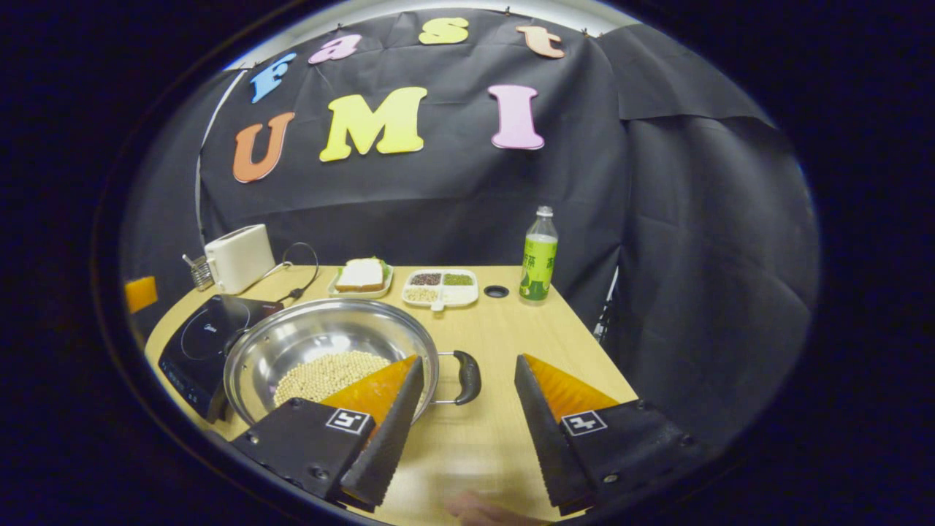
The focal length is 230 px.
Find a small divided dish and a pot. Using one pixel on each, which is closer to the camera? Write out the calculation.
Small divided dish: pixel (426, 286), depth ~ 51.0 cm
Pot: pixel (336, 326), depth ~ 30.3 cm
Comparison: 30.3 < 51.0
Answer: pot
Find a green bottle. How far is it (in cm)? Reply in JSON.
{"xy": [540, 234], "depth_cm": 40.3}
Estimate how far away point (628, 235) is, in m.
0.691
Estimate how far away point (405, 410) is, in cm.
9.4
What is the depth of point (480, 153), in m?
0.662
